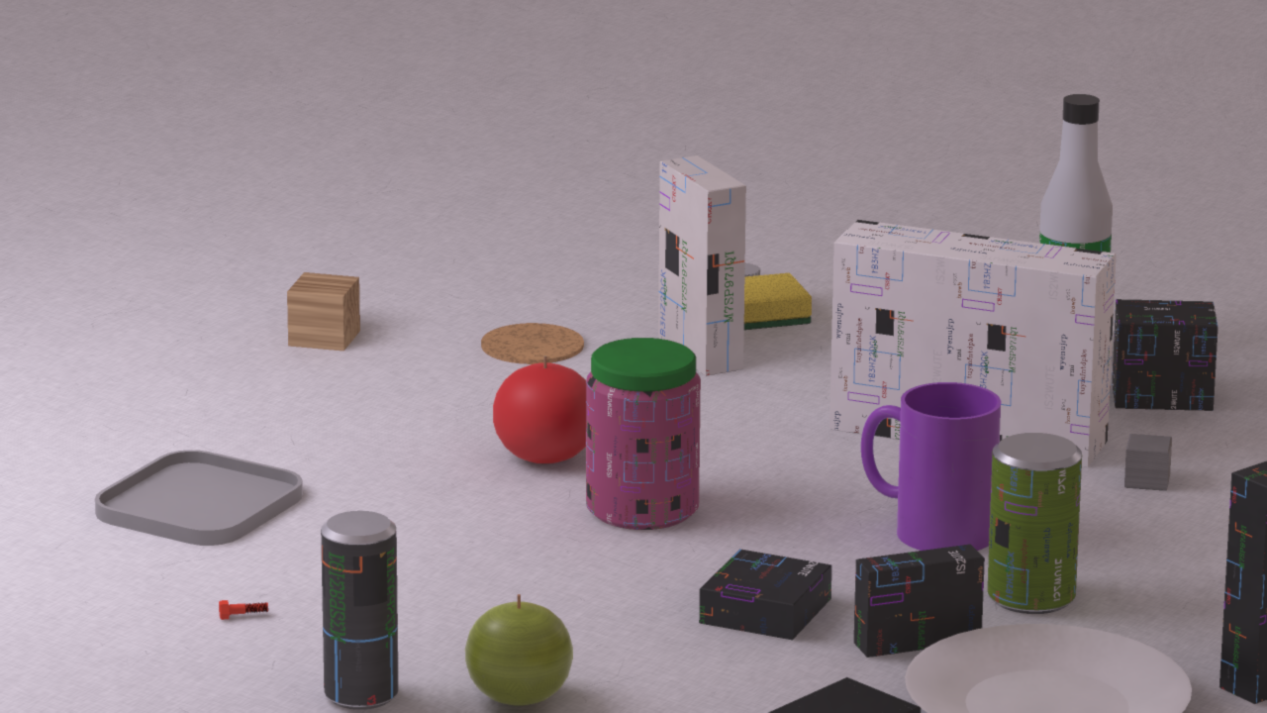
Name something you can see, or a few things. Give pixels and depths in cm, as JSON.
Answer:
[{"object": "box", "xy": [702, 262], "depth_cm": 386.1}, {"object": "block", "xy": [1147, 461], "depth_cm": 365.9}]

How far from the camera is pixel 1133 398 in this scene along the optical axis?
3824 millimetres

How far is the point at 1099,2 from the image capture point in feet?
16.088

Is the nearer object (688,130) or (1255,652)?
(1255,652)

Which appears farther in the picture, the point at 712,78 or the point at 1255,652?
the point at 712,78

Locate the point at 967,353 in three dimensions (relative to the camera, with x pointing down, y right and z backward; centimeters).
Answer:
(-0.3, 26.7, -371.2)

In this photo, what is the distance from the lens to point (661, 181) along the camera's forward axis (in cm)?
390.5

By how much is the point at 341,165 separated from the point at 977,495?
1.050m

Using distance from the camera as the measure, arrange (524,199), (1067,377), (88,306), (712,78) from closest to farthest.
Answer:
(1067,377), (88,306), (524,199), (712,78)

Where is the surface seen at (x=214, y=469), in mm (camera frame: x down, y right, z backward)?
(90, -333, -3686)

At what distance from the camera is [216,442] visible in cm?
374.8

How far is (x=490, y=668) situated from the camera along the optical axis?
3259mm

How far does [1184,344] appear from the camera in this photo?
3804mm

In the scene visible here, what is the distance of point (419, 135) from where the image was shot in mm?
4478

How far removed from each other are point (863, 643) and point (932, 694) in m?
0.106

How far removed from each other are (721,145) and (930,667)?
1.222 metres

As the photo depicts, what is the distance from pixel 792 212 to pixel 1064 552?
35.70 inches

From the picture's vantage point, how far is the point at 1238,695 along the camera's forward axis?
3.312 metres
